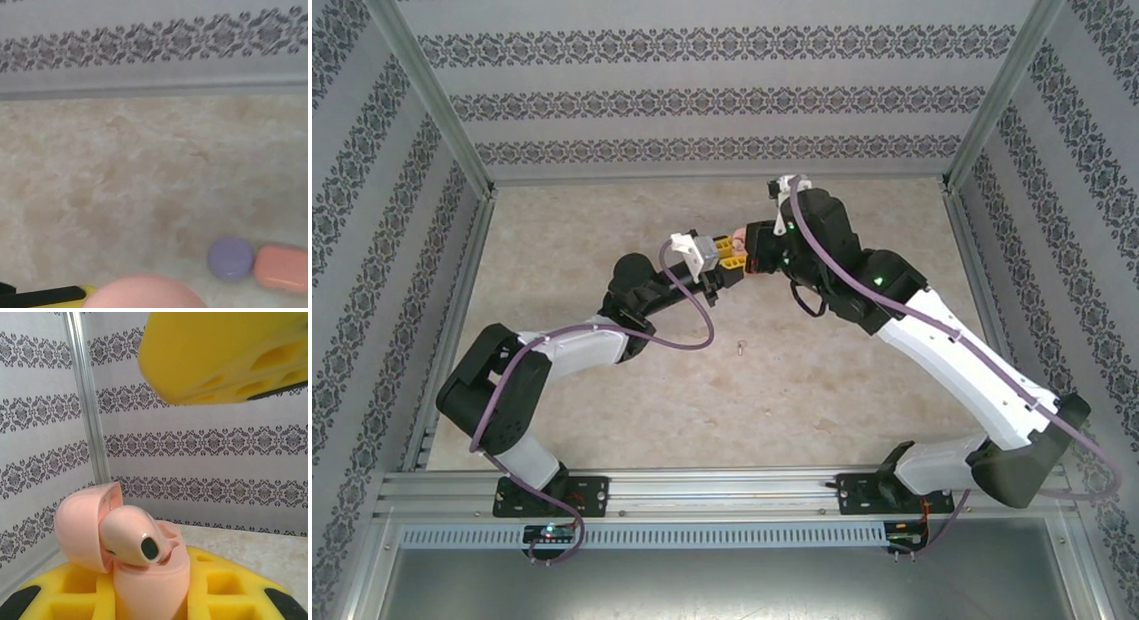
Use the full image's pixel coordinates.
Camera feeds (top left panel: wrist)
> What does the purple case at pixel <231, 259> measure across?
~4.9 cm
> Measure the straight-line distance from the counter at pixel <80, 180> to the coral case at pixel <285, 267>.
~31.0 cm
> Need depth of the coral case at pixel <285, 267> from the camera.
~40.2 cm
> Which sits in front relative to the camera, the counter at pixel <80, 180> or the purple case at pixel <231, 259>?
The purple case
